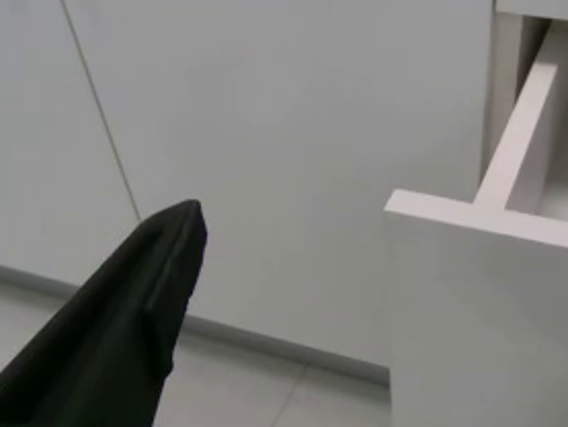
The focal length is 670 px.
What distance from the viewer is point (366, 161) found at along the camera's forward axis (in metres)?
0.584

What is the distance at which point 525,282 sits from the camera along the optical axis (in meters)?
0.280

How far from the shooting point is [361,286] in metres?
0.673

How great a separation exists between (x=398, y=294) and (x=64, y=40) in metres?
0.464

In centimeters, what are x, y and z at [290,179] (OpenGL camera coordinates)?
(0.8, 3.0, -63.5)

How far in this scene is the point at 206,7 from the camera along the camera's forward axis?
22.56 inches

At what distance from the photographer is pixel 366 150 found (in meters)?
0.579

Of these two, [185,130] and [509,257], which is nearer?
[509,257]

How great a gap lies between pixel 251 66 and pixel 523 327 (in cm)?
36.4

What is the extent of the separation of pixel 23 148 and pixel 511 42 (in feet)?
1.742

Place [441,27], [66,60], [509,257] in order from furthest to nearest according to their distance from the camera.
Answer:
[66,60]
[441,27]
[509,257]

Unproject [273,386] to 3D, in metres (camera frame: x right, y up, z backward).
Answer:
(-0.011, -0.212, -0.823)

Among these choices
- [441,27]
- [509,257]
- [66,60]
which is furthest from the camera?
[66,60]

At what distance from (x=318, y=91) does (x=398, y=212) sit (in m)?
0.294

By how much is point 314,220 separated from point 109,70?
0.228 metres

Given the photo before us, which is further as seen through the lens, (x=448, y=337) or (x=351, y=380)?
(x=351, y=380)

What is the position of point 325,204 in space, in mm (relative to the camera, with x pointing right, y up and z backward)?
(40, 8, -634)

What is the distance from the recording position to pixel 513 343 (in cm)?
30.4

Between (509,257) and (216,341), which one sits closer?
(509,257)

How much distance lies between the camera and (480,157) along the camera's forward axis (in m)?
0.531

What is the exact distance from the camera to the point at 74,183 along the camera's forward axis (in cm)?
77.4

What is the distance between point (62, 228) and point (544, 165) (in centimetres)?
55.7

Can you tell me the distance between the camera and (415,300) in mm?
318
